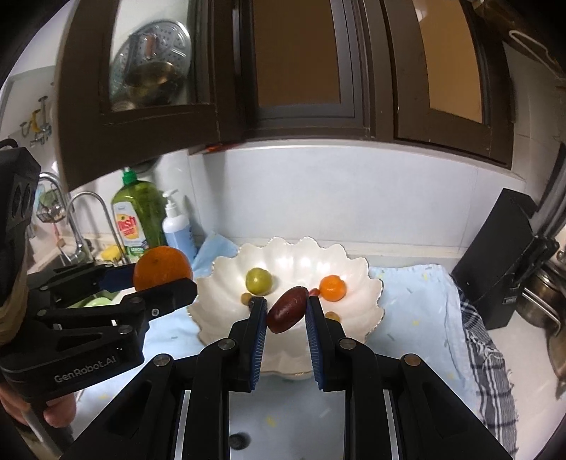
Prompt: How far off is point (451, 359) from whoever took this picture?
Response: 216 millimetres

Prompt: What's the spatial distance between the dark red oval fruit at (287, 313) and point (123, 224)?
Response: 427 millimetres

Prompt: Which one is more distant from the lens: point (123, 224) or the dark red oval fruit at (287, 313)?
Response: Point (123, 224)

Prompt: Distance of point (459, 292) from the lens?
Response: 315 millimetres

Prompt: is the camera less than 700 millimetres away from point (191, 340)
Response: Yes

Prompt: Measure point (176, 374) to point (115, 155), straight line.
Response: 249 millimetres

